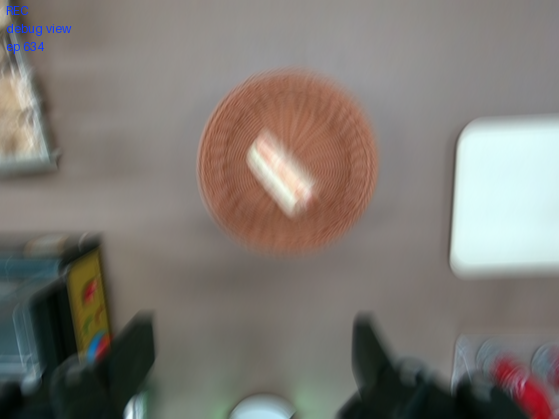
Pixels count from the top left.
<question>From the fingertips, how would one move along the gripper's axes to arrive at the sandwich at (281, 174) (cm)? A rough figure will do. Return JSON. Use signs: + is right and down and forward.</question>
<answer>{"right_cm": 1, "down_cm": -5, "forward_cm": 36}</answer>
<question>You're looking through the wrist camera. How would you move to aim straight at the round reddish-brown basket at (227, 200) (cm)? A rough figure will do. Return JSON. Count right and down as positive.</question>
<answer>{"right_cm": -8, "down_cm": 0}</answer>
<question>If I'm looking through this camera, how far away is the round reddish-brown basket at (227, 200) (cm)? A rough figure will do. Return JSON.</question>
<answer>{"value_cm": 60}</answer>
